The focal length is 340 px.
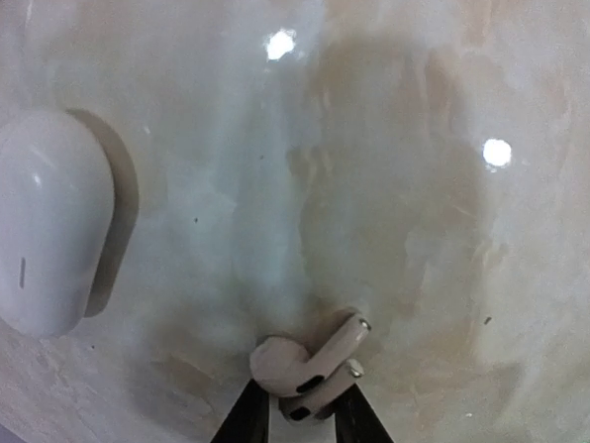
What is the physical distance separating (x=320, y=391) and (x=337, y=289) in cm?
2.8

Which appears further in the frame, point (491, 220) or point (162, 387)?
point (162, 387)

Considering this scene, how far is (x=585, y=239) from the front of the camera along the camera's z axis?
0.226ft

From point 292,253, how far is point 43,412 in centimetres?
17.9

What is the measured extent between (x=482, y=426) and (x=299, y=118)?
125 millimetres

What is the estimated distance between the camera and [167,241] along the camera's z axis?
8.0 cm

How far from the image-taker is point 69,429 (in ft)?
0.431

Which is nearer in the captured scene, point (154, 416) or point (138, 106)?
point (138, 106)

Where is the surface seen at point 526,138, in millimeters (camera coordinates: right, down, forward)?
(52, -19, 63)

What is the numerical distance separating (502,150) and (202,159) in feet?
0.221

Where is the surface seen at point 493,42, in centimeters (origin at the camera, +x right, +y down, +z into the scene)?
(4.2, -3.8, 5.6)

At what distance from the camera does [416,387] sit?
0.300 ft

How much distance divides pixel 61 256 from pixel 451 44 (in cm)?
9.6

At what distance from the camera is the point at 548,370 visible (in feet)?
0.283

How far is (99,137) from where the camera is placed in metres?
0.072

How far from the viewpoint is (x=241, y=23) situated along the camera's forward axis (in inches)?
2.39

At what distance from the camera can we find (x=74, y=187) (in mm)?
62

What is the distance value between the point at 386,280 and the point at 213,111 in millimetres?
56

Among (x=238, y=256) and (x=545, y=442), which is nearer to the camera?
(x=238, y=256)

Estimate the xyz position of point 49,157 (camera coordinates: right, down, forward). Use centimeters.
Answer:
(-5.4, -1.4, 6.0)

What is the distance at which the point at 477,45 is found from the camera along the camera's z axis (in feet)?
0.187
